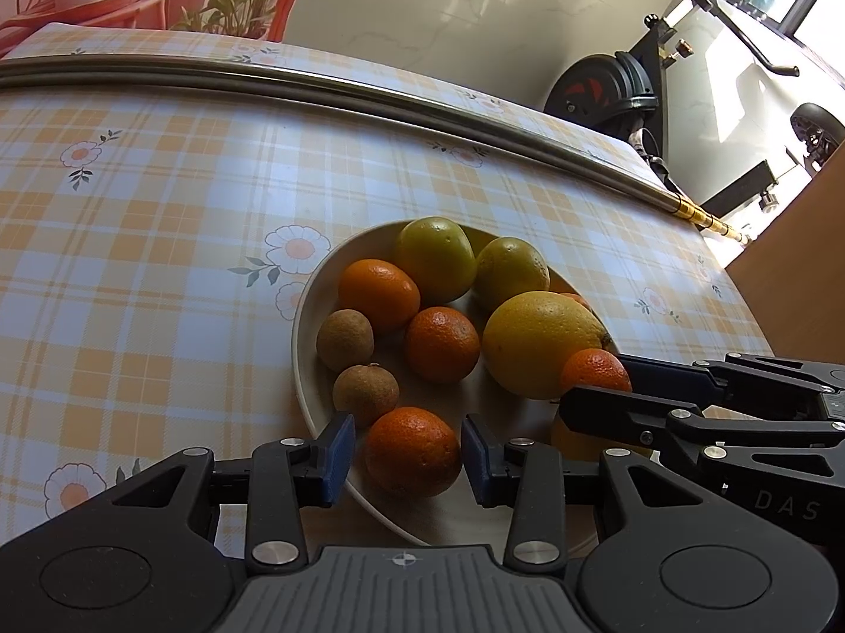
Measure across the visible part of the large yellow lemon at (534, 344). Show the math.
Physical span ≈ 5.5 cm
Edges: (499, 383), (575, 301)
Span in pixels = √((575 - 499)² + (383 - 301)²) = 112 px
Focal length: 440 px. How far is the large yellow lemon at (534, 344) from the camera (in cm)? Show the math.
Depth = focal length × physical span / span in pixels = 440 × 5.5 / 112 = 21.6 cm
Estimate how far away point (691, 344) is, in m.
0.348
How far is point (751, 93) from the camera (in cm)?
88.3
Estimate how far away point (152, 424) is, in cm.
16.2
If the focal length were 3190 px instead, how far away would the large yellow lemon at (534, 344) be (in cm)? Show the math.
Depth = focal length × physical span / span in pixels = 3190 × 5.5 / 112 = 156.7 cm
